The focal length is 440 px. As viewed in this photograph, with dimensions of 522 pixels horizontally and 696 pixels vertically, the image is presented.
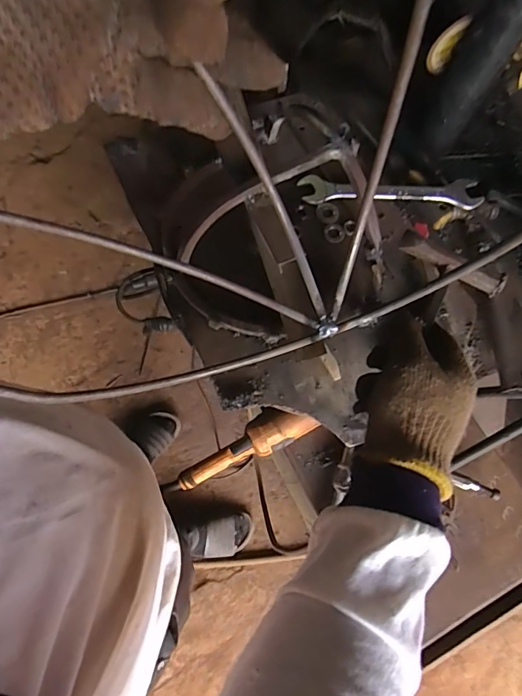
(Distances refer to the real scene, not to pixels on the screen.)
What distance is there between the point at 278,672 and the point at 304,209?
431 mm

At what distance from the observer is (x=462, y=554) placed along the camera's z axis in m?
0.674

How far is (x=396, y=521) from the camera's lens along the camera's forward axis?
0.887ft

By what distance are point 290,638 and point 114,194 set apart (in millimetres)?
1332

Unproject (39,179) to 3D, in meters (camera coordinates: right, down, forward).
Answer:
(-0.710, -0.540, 1.417)

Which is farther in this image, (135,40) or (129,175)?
(129,175)

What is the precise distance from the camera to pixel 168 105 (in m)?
0.190

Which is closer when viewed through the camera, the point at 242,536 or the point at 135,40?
the point at 135,40

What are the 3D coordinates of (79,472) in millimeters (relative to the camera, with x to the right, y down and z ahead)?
(-115, 79, 280)

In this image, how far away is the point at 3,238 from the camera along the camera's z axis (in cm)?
131.4

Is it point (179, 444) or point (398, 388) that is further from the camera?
point (179, 444)

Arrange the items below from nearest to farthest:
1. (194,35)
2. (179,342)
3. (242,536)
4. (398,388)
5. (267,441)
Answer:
1. (194,35)
2. (398,388)
3. (267,441)
4. (242,536)
5. (179,342)

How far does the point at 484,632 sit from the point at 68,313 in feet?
4.730

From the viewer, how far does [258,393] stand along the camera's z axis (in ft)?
1.466

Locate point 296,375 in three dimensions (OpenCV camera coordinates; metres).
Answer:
(0.037, 0.029, 0.457)

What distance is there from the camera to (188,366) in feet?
4.144

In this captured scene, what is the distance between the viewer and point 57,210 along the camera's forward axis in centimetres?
133.4

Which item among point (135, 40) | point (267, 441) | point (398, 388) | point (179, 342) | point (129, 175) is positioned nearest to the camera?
point (135, 40)

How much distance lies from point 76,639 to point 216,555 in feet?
3.193

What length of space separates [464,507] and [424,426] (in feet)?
1.725

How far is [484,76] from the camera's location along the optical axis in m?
0.451

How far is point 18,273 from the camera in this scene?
53.70 inches

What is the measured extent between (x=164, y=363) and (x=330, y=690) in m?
1.093
